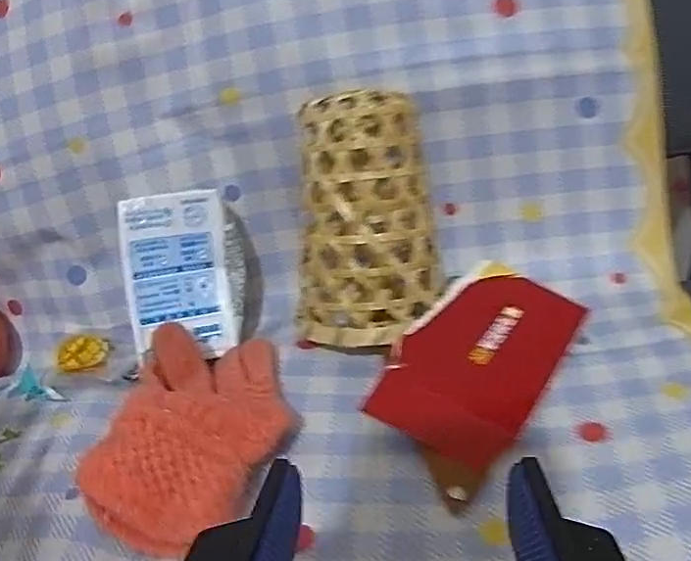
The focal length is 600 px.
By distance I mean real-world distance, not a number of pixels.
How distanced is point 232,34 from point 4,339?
29.5cm

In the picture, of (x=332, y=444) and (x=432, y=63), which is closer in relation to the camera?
(x=332, y=444)

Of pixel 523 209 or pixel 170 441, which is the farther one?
pixel 523 209

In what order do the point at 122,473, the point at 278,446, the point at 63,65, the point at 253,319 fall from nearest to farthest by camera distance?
the point at 122,473, the point at 278,446, the point at 63,65, the point at 253,319

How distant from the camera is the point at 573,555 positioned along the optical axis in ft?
0.26

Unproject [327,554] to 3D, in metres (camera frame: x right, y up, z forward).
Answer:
(-0.009, -0.112, 0.231)

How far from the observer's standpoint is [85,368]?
38.7 centimetres

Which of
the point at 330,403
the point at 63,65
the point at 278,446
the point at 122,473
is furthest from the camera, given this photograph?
the point at 63,65

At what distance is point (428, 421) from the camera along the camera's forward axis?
278mm

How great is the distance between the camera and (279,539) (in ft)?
0.32

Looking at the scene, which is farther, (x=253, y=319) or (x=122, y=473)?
(x=253, y=319)

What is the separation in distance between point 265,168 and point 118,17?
0.15 m

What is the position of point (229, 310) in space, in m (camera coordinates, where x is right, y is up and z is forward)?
(-0.074, -0.019, 0.383)

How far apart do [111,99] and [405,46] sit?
0.19m

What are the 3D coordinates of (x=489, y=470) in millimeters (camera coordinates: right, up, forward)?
(65, -87, 262)

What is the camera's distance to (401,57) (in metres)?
0.36

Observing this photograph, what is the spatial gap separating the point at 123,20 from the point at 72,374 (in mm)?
239

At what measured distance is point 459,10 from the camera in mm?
352

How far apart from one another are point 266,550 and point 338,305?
0.25 metres

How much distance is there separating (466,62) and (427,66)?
0.080 feet

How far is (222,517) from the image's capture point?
0.728 feet

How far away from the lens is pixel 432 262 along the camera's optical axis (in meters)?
0.34

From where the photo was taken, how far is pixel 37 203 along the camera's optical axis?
38.4 centimetres
